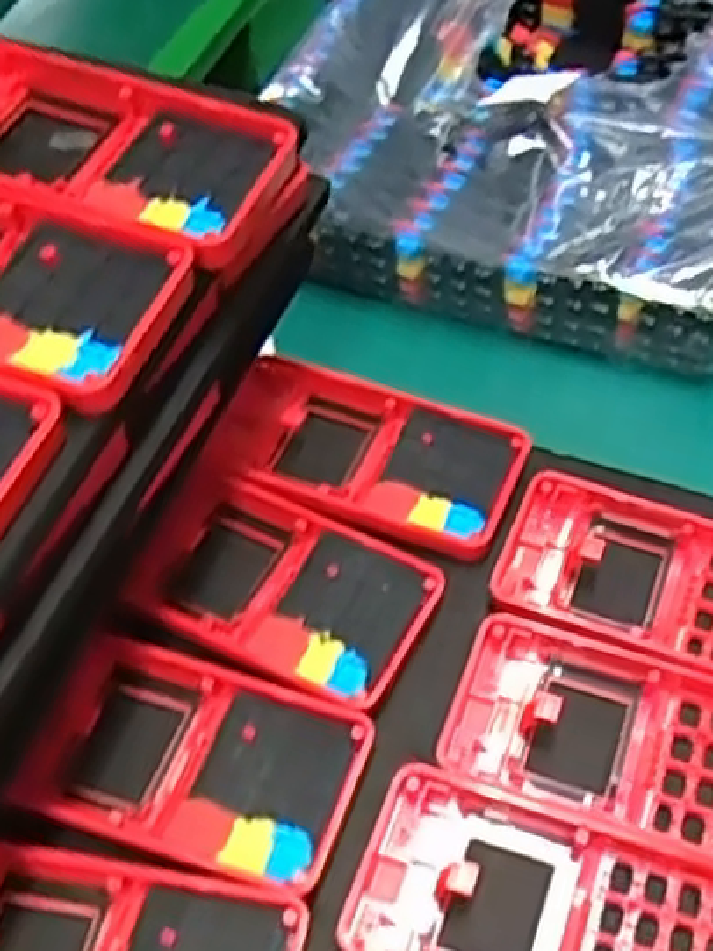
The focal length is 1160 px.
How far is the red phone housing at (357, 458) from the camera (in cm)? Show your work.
Endpoints: (228, 408), (509, 499)
Actual size ≈ 11.6 cm
Size in the image = √((509 − 228)² + (499 − 408)²) = 295 px
Depth = focal length × actual size ÷ size in the image = 1160 × 11.6 ÷ 295 = 45.6 cm
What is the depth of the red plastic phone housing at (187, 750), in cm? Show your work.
Endpoints: (48, 717), (345, 816)
Actual size ≈ 10.1 cm
Size in the image = √((345 − 48)² + (816 − 717)²) = 313 px
Depth = focal length × actual size ÷ size in the image = 1160 × 10.1 ÷ 313 = 37.4 cm
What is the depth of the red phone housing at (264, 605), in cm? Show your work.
Endpoints: (154, 534), (412, 648)
Actual size ≈ 10.1 cm
Size in the image = √((412 − 154)² + (648 − 534)²) = 282 px
Depth = focal length × actual size ÷ size in the image = 1160 × 10.1 ÷ 282 = 41.5 cm
